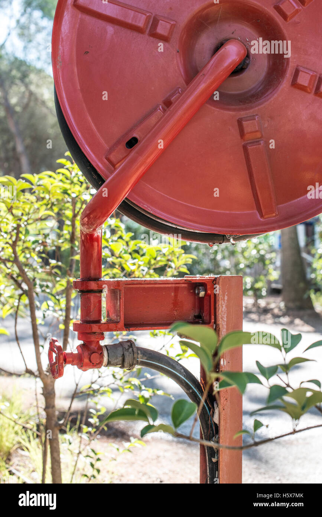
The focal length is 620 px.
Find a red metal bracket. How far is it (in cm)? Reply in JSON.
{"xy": [149, 303], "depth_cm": 102.1}
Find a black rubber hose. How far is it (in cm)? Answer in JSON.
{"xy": [192, 395], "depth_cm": 103.8}
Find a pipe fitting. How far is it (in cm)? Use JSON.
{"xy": [120, 355], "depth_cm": 99.1}
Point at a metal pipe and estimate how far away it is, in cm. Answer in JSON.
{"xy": [162, 135], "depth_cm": 90.5}
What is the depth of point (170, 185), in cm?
94.8
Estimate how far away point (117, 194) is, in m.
0.89
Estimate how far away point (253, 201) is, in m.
0.97
